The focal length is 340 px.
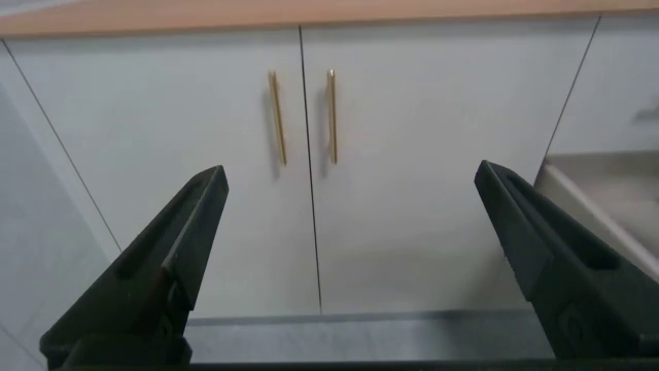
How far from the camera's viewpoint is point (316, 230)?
66.8 cm

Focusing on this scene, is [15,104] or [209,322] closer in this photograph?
[15,104]

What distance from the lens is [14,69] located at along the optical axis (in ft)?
1.554

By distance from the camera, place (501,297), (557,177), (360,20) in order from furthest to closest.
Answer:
(501,297), (557,177), (360,20)

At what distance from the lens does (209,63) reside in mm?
469

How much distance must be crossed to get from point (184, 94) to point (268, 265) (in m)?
0.390

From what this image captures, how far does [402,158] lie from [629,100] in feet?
1.186

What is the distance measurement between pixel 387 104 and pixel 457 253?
0.382 metres

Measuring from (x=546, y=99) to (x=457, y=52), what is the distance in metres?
0.172

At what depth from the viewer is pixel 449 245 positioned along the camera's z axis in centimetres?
70.3

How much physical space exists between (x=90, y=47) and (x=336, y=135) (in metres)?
0.368

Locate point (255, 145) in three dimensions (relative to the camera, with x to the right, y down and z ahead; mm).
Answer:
(-122, -72, 551)

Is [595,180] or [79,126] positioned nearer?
[79,126]

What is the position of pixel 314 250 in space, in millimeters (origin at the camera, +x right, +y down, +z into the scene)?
(-32, 128, 702)

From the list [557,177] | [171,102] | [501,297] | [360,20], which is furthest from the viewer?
[501,297]

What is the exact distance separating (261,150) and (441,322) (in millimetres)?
694

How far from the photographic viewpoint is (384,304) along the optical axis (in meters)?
0.819

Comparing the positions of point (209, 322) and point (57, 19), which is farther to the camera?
point (209, 322)

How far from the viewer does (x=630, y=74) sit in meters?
0.495

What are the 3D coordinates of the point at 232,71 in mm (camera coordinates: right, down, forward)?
(-140, -169, 477)

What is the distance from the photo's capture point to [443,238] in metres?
0.690

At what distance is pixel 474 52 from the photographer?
46.9 centimetres

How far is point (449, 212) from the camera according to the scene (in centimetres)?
64.8
